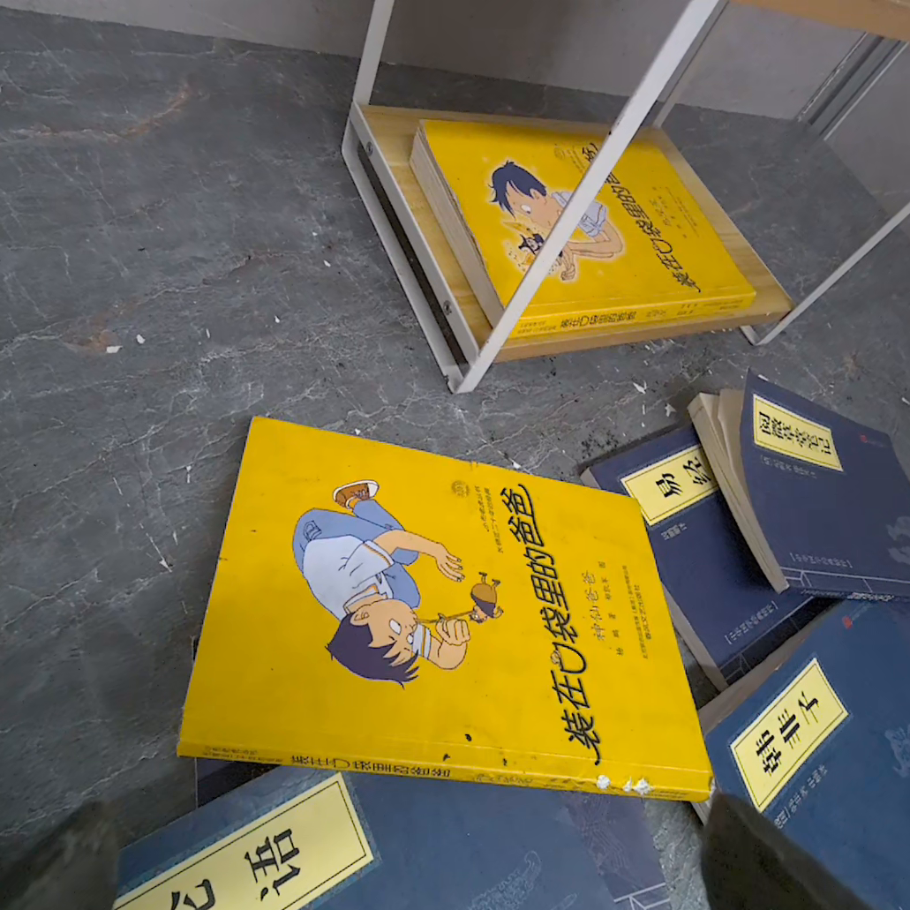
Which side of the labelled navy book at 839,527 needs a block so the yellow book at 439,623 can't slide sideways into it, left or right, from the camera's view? Left.
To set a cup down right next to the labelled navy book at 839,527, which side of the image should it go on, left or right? Right.
